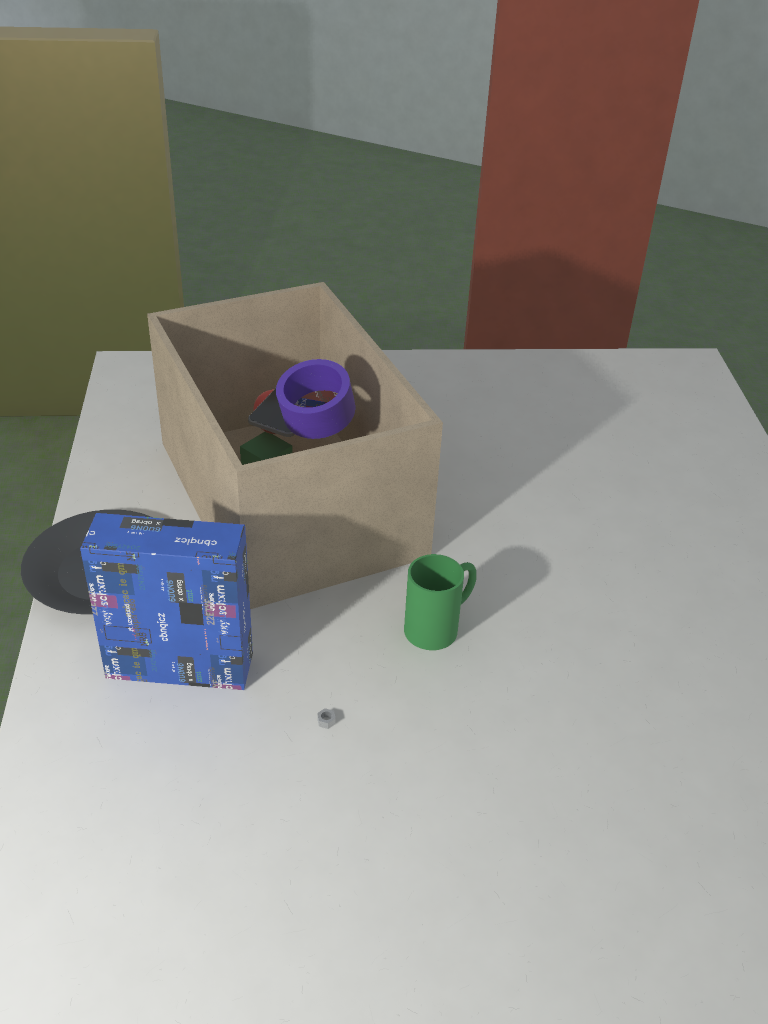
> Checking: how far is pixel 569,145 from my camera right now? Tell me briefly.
Measured from the camera, pixel 569,145 is 2.35 meters away.
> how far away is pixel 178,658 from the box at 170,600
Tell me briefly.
Pixel 178,658 lies at a distance from the box at 170,600 of about 0.09 meters.
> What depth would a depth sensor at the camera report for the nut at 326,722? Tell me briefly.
Measured from the camera, the nut at 326,722 is 1.20 meters away.
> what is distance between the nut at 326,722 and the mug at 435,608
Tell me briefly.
Straight-line distance, the nut at 326,722 to the mug at 435,608: 0.18 meters.
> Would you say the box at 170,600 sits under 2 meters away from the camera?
yes
